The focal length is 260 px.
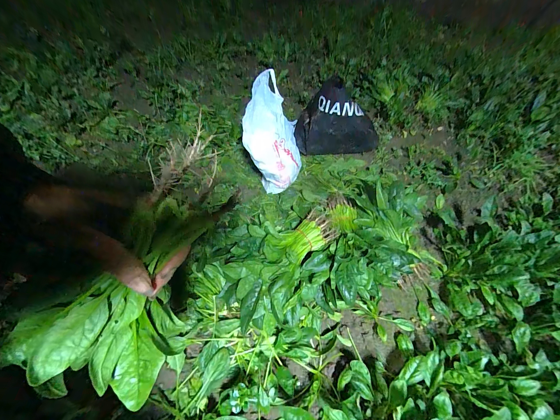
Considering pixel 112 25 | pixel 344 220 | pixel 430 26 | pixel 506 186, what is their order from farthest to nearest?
pixel 430 26
pixel 112 25
pixel 506 186
pixel 344 220

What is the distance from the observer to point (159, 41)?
1237 mm

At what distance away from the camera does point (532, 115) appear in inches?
43.24

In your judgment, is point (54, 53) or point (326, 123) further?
point (54, 53)

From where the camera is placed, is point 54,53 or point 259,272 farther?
point 54,53

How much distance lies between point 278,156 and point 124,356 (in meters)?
0.595

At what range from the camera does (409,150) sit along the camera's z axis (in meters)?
1.056

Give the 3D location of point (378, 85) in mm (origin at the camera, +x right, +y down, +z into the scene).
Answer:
(434, -545, 1136)

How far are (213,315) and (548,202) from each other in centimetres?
101.2

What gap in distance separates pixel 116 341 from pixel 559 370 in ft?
2.577

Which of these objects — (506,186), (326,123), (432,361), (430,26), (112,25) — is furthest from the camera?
(430,26)

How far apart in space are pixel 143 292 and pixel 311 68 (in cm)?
171.7

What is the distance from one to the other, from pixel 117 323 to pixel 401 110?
120.5 cm

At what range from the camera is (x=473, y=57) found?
4.522 feet

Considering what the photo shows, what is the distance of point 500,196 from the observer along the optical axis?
953 millimetres

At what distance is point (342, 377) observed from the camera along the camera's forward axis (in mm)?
544

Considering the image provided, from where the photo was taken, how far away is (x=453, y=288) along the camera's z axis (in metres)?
0.669

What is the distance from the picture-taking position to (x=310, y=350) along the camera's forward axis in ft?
2.040

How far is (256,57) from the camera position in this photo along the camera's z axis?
1.451 metres

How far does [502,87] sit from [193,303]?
1.538m

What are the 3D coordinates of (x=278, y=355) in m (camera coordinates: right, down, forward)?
(-0.003, 0.331, 0.589)

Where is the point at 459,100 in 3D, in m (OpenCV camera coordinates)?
(0.824, -0.502, 1.192)

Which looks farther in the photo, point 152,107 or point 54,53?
point 54,53
